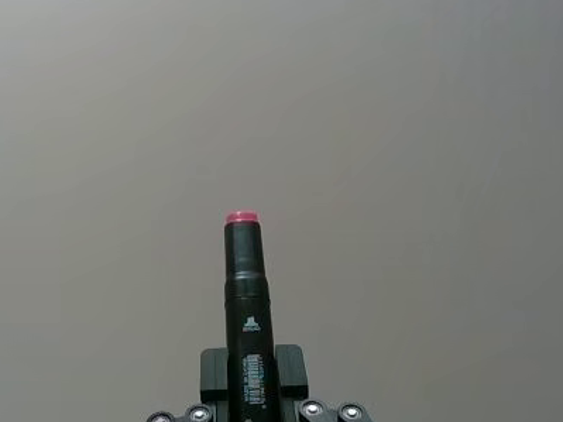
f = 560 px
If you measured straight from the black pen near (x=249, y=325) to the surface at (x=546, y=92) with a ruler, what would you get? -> about 20 cm
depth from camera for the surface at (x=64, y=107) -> about 41 cm
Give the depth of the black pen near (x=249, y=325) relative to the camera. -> about 15 cm
